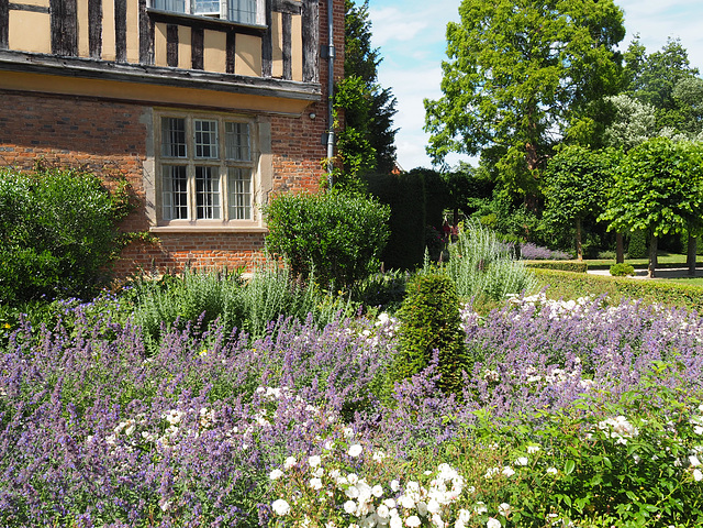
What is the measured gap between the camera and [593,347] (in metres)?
4.95

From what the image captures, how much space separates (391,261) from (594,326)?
7826 mm

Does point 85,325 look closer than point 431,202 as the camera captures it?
Yes

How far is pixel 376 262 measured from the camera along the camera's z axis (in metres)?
8.12

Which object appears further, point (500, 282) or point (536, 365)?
point (500, 282)

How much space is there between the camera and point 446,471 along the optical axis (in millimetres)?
2264

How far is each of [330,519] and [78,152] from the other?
7.47 m

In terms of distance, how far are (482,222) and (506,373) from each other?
18.4 meters

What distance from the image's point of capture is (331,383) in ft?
11.2

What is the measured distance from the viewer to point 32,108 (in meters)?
7.72

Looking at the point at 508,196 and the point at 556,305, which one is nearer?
the point at 556,305

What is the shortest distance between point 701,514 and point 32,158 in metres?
8.39

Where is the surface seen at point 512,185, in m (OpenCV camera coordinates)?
(6.88, -3.36, 23.80)

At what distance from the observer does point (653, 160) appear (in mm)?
14141

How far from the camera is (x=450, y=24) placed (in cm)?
2597

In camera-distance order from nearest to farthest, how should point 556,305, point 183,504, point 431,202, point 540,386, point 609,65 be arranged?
point 183,504, point 540,386, point 556,305, point 431,202, point 609,65

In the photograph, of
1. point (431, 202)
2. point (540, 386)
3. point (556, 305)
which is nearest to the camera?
point (540, 386)

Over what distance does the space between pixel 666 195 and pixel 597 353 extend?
1076cm

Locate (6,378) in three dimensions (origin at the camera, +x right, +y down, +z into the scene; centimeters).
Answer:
(-211, 70, 341)

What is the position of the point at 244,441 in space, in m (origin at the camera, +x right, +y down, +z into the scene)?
(-0.48, 0.79, 2.48)

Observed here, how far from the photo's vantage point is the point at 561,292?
8.78 metres

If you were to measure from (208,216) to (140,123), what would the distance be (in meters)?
1.69

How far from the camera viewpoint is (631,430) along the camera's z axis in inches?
96.3
